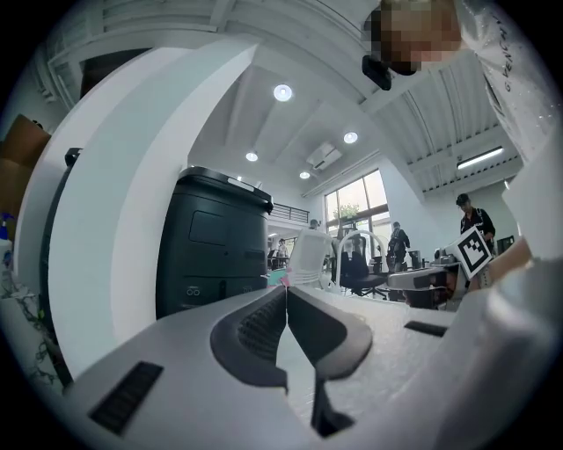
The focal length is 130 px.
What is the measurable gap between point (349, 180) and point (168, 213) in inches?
257.94

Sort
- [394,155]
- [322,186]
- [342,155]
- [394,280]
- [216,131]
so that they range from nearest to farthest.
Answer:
1. [394,280]
2. [394,155]
3. [216,131]
4. [342,155]
5. [322,186]

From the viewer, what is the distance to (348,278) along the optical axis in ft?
4.601

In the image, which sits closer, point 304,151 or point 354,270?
point 354,270

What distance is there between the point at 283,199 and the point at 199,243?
6.191 m

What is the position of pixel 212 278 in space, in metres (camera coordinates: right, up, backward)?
(-0.277, -0.214, -0.461)

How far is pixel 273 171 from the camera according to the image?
6.189 metres

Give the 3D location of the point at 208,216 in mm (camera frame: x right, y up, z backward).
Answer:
(-302, 28, -497)

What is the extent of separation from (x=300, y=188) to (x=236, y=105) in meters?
4.923

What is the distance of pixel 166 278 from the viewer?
358mm

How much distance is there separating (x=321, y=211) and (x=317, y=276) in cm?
601.1

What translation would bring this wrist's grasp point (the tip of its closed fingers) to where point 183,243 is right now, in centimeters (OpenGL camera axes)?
(-37.5, -2.2, -30.8)

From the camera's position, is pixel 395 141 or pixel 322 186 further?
pixel 322 186

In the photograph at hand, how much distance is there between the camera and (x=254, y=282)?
592 millimetres

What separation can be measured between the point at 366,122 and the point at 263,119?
3879mm

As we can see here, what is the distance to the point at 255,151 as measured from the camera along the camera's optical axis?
203.68 inches

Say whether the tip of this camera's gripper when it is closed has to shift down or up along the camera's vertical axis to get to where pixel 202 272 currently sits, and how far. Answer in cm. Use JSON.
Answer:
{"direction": "down", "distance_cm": 13.4}

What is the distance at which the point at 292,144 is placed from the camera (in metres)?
4.818

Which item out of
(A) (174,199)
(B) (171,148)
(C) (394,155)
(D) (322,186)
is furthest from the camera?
(D) (322,186)

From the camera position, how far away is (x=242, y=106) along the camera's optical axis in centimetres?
343.4

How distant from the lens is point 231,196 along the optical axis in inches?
23.01

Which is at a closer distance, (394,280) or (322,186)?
(394,280)

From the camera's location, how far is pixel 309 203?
24.219 feet

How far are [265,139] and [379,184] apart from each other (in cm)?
483.6

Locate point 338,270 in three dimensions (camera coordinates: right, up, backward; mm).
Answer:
(224, -192, -504)

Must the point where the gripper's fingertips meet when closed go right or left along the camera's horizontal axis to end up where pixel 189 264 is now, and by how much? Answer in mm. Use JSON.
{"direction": "left", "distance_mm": 353}

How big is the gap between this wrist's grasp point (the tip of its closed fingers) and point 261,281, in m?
0.579
